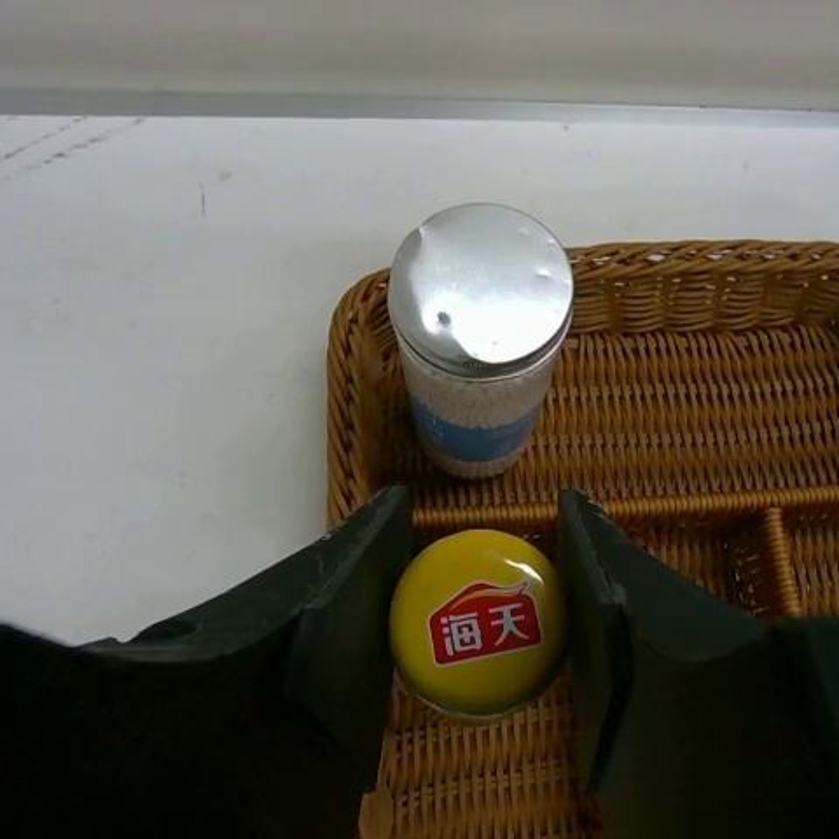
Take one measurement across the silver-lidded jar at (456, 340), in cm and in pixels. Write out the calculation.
Physical size ≈ 5.2 cm
Opposite edges: (399, 340), (563, 340)
Size in pixels = 563 − 399 = 164 px
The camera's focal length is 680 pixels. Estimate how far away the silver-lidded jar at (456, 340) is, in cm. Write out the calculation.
Depth = focal length × physical size / size in pixels = 680 × 5.2 / 164 = 21.6 cm
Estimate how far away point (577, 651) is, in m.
0.107
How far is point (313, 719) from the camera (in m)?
0.078
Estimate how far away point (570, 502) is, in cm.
13.2
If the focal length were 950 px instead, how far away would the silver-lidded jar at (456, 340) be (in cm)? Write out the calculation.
Depth = focal length × physical size / size in pixels = 950 × 5.2 / 164 = 30.1 cm
